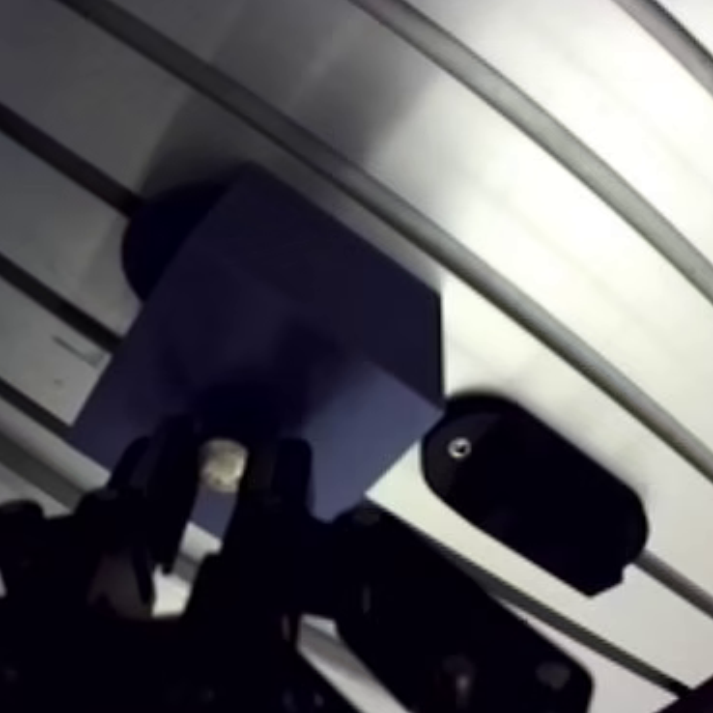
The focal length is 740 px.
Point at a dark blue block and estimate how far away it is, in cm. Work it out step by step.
Pixel: (279, 344)
Edge pixels: (143, 306), (441, 391)
Apparent size = sqrt((441 - 143)^2 + (391 - 306)^2) = 310 px
Physical size: about 7.6 cm
Distance = focal length * physical size / apparent size = 740 * 7.6 / 310 = 18.1 cm
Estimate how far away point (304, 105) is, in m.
0.213
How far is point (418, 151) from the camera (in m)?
0.218
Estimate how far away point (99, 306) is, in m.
0.253
